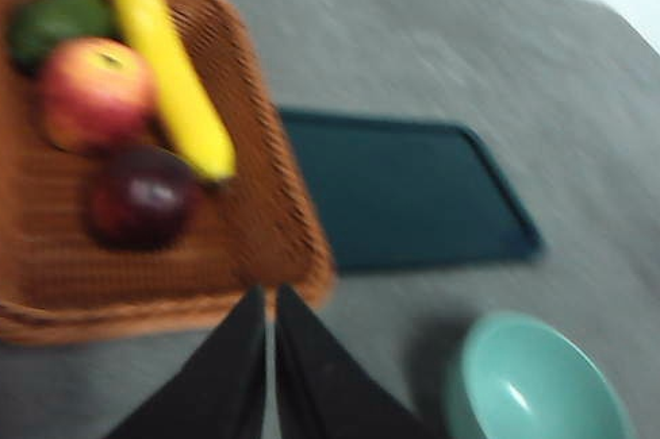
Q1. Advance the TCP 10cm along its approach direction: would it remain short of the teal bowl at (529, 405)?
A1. yes

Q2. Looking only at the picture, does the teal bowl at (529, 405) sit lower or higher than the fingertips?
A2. lower

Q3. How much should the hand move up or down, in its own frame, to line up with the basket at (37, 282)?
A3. down 0.111m

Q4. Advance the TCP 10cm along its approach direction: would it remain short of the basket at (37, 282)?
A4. yes

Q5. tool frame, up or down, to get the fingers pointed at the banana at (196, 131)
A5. down

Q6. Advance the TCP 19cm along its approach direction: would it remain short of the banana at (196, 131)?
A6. yes

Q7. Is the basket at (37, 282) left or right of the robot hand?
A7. left

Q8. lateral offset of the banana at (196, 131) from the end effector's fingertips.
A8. left 0.050m

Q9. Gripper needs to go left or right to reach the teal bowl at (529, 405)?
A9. right

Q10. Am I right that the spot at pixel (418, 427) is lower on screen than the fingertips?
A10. yes

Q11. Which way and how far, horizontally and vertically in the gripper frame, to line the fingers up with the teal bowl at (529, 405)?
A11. right 0.176m, down 0.238m

